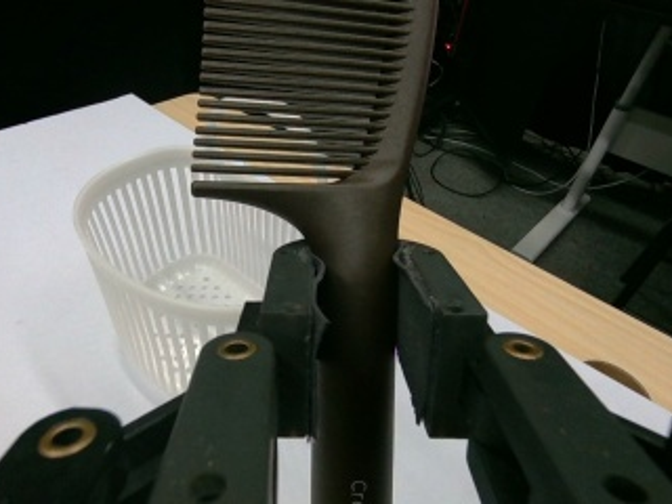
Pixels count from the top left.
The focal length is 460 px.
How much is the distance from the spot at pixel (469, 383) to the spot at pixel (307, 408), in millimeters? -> 27
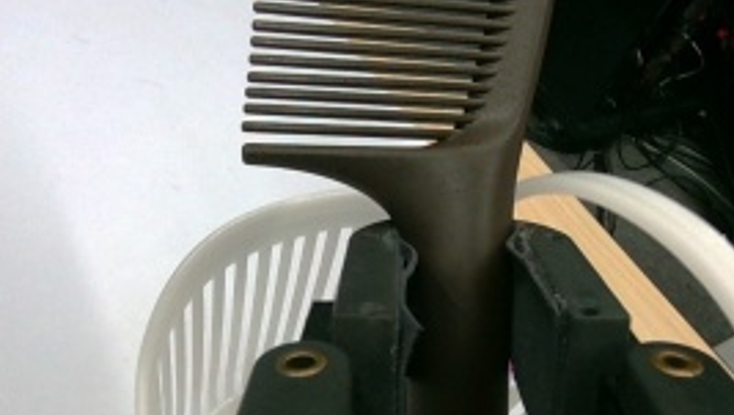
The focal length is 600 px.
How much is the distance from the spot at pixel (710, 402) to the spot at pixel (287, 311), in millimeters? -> 133
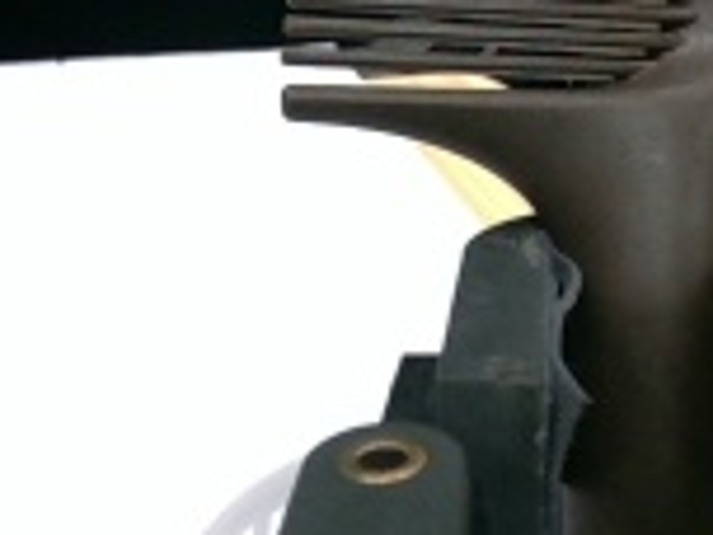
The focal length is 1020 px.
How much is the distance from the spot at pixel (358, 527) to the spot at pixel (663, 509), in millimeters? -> 37
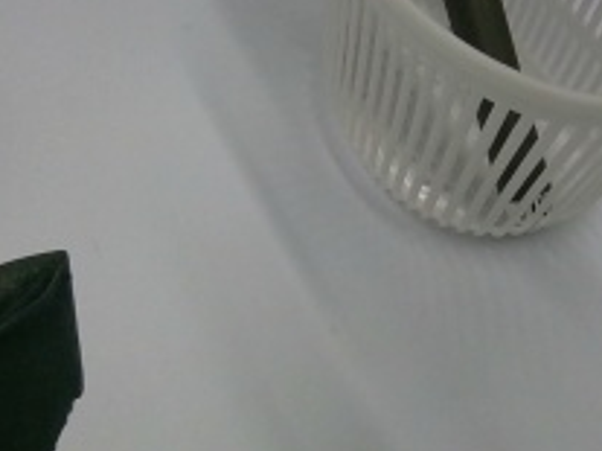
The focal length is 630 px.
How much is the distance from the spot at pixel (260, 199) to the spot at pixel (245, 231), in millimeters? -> 15
